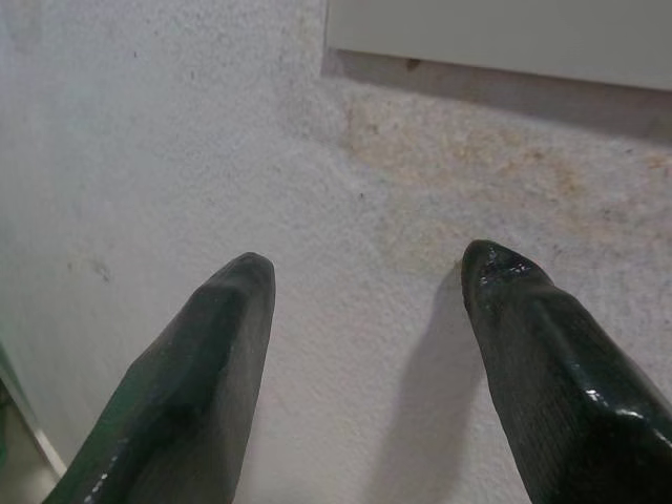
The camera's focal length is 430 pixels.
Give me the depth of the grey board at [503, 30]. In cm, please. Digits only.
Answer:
8.8
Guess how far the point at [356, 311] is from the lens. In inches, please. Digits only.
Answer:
5.8
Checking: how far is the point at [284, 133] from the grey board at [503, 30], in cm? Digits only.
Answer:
7.5
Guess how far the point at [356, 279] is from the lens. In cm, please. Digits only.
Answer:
14.1
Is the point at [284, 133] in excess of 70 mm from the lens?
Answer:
Yep
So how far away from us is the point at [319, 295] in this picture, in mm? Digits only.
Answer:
156
